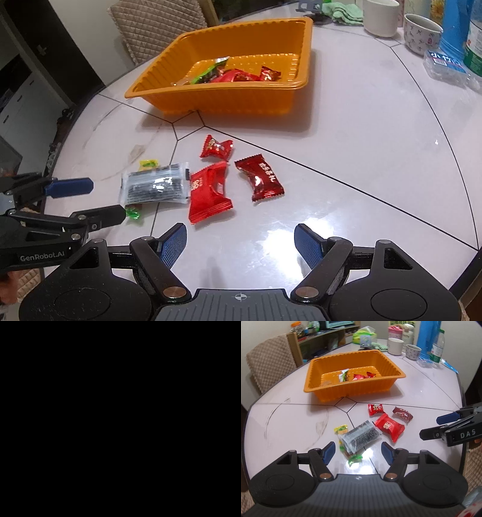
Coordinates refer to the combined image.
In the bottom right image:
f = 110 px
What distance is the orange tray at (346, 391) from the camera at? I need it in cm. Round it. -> 30 centimetres.
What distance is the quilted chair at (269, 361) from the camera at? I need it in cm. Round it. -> 67 centimetres.
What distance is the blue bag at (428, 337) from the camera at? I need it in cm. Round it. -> 40 centimetres.
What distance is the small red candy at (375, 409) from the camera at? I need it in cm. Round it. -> 27 centimetres.
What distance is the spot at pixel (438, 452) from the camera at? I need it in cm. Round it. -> 21 centimetres.
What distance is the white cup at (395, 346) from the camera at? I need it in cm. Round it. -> 47 centimetres.
